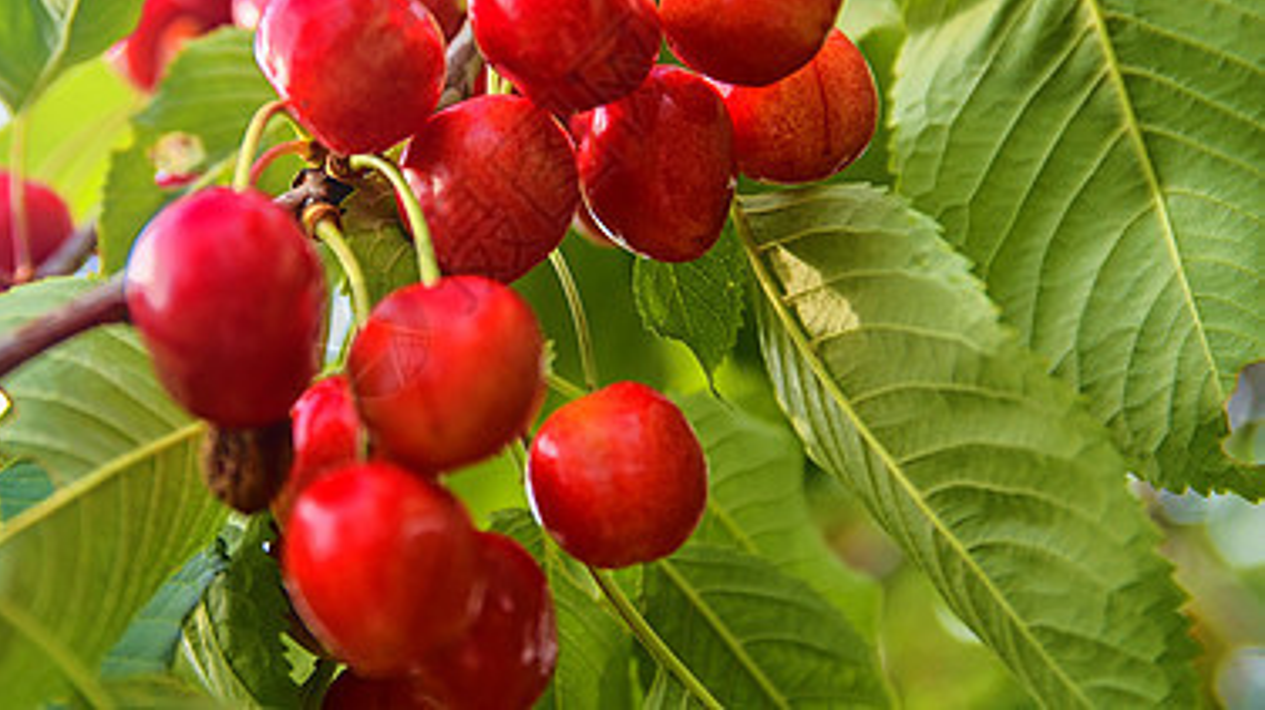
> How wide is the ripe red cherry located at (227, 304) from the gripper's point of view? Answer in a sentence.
The span of the ripe red cherry located at (227, 304) from edge to edge is 2.2 cm.
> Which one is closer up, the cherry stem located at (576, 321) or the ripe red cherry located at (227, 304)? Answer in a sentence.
Of the cherry stem located at (576, 321) and the ripe red cherry located at (227, 304), the lower depth value goes to the ripe red cherry.
